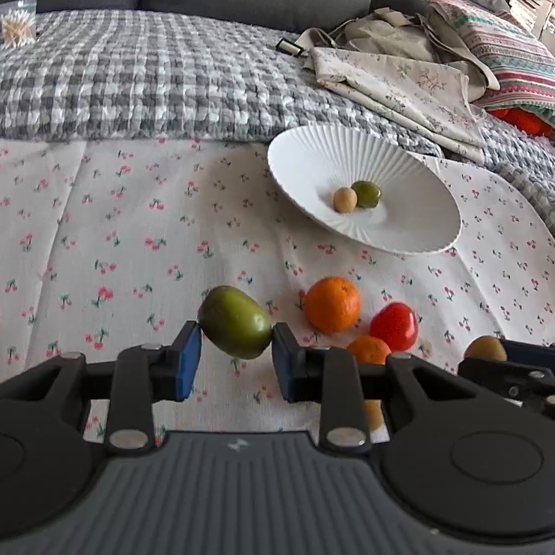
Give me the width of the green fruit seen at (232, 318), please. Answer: Somewhere near 3.2 centimeters.
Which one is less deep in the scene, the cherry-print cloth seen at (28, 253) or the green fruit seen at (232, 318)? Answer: The closer one is the green fruit.
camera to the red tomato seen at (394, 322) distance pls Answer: The red tomato seen at (394, 322) sits about 25.3 centimeters away.
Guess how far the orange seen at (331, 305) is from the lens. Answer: Maybe 25.2 centimeters.
